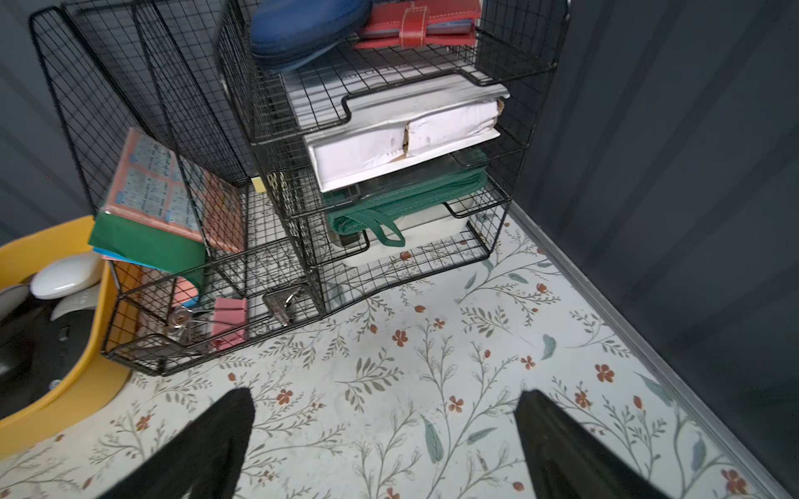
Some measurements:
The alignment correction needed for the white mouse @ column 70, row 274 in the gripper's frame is 36.7 cm left and 8.5 cm down.
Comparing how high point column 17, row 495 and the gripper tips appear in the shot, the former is lower.
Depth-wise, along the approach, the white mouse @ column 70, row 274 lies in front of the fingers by 20.7 cm.
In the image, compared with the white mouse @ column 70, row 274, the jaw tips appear lower.
